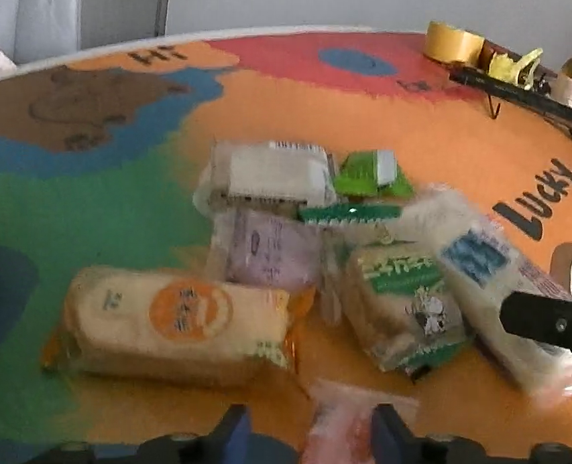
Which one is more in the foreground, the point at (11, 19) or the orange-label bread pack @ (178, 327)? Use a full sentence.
Between the point at (11, 19) and the orange-label bread pack @ (178, 327), the one closer to the camera is the orange-label bread pack @ (178, 327).
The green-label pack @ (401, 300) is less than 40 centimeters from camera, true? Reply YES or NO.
YES
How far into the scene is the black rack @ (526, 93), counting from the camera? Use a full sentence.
The estimated depth of the black rack @ (526, 93) from the camera is 57.0 centimeters.
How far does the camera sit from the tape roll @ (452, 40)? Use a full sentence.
The photo places the tape roll @ (452, 40) at a depth of 61.9 centimeters.
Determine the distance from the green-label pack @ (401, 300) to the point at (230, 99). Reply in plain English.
Straight-line distance, the green-label pack @ (401, 300) to the point at (230, 99): 26.3 centimeters.
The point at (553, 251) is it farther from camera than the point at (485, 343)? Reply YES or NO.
YES
